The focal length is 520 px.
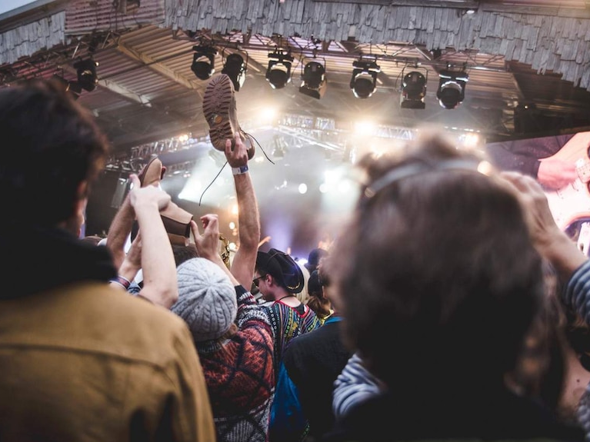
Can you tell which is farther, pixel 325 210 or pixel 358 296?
pixel 325 210

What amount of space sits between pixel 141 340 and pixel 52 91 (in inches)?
22.1

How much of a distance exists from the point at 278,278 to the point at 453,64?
4.39m

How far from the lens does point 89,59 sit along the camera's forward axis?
768cm

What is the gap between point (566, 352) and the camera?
1.00 m

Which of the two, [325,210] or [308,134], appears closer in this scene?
[308,134]

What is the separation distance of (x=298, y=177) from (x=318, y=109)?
30.9 feet

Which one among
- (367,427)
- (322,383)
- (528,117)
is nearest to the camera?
(367,427)

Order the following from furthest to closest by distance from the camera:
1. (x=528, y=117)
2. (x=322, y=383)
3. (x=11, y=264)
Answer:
(x=528, y=117), (x=322, y=383), (x=11, y=264)

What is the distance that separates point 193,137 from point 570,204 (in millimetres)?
7489

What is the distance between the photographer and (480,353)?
0.73m

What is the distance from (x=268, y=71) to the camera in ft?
23.7

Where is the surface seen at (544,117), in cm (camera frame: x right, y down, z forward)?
(376, -157, 779)

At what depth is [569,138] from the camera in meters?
7.22

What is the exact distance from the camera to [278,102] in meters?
9.69

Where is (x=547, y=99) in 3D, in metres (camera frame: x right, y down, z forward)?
(3.68, -1.77, 7.52)

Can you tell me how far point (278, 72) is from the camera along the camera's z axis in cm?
717

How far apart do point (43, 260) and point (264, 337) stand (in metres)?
1.40

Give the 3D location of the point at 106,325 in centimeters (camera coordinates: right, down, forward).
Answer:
(-37, 20, 102)

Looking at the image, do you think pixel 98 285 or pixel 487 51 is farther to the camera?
pixel 487 51

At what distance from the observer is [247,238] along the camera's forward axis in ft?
8.59

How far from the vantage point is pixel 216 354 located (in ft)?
6.78

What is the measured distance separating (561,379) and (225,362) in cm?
137
